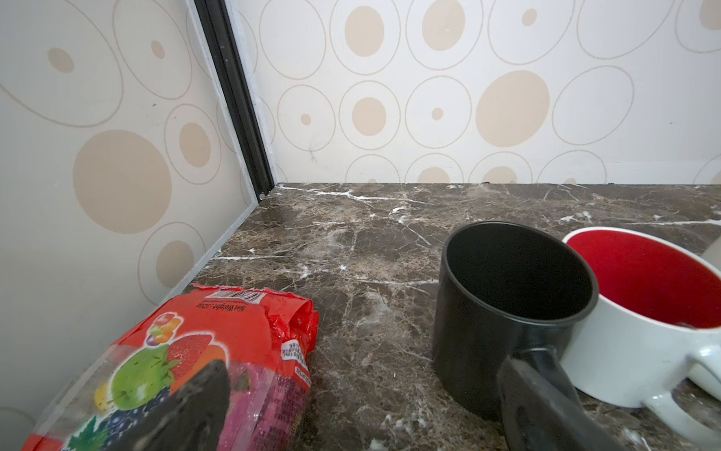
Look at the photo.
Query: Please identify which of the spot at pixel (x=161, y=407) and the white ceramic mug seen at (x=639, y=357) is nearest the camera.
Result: Looks like the spot at pixel (x=161, y=407).
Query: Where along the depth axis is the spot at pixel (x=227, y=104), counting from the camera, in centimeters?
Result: 44.9 cm from the camera.
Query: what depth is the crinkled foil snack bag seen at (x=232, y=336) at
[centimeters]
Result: It's roughly 18.4 cm from the lens.
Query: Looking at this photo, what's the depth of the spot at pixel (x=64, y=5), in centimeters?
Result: I'd estimate 24.8 cm.
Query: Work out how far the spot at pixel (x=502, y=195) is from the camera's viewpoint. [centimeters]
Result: Around 40.3 cm.
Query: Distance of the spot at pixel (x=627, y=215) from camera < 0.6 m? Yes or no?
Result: yes
